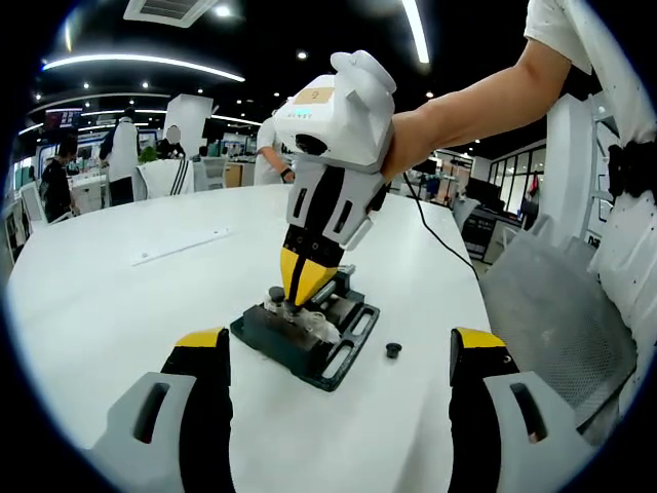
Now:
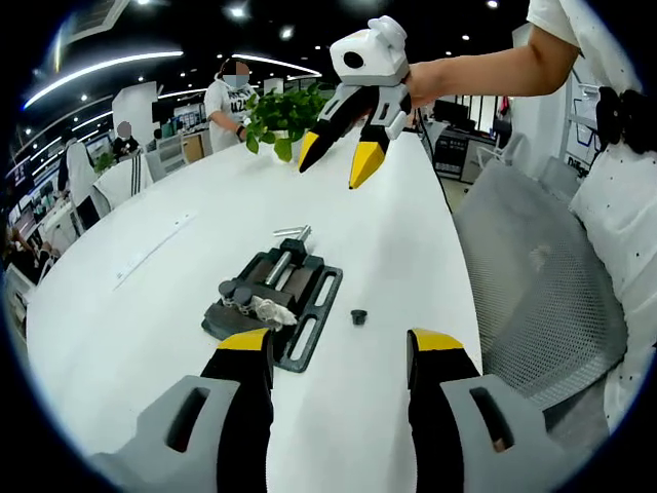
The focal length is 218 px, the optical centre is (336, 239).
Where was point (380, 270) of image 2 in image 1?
[413, 316]
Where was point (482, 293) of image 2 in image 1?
hidden
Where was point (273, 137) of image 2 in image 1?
hidden
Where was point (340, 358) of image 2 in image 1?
[372, 384]
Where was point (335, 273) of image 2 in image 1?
[372, 311]
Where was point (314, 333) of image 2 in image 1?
[350, 357]
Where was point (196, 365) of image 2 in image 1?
hidden
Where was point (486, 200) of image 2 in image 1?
[512, 266]
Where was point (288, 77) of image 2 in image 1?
hidden
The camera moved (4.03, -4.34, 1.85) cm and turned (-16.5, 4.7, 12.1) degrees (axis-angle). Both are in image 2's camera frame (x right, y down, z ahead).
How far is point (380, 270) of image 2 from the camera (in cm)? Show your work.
Same point in image 1: (413, 316)
Lens distortion: too large to triangulate
Estimated depth ≈ 31.0 cm
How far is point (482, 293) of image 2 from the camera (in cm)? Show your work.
Same point in image 1: hidden, so can't triangulate
Estimated depth ≈ 25.4 cm
